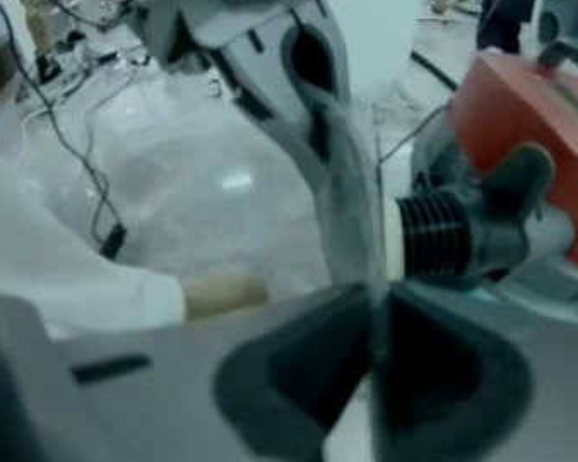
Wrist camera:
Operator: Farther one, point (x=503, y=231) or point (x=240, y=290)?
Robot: Point (x=240, y=290)
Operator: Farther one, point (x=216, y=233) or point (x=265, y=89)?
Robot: Point (x=216, y=233)
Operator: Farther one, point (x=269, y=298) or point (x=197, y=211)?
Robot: Point (x=197, y=211)
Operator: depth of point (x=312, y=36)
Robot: Approximately 0.129 meters
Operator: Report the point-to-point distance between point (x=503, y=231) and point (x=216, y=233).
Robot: Approximately 0.564 meters
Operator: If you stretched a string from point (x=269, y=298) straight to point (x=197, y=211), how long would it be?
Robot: Approximately 0.273 meters
